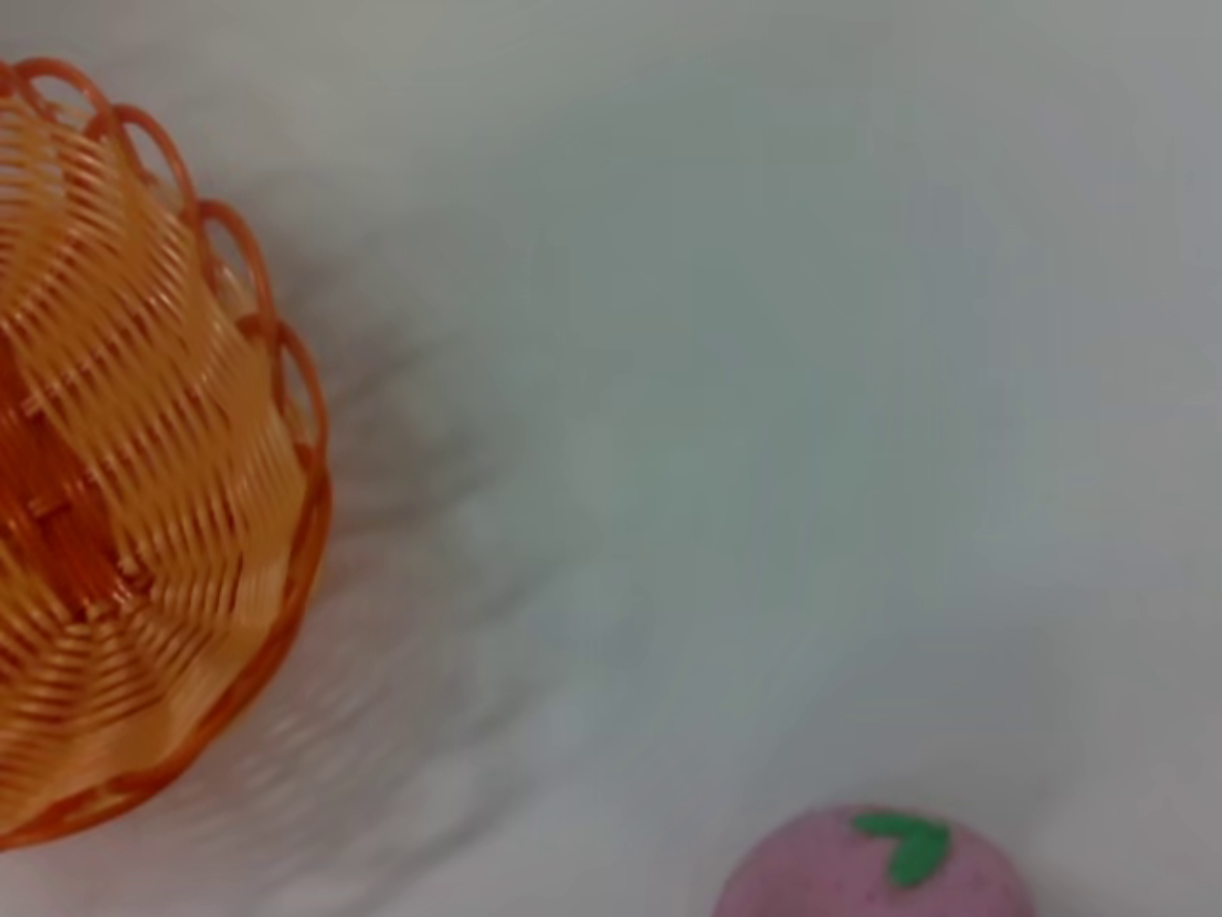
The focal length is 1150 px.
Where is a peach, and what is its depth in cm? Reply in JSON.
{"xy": [879, 877], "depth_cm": 20.0}
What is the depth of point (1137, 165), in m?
0.271
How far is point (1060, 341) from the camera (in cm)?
25.4
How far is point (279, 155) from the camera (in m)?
0.281
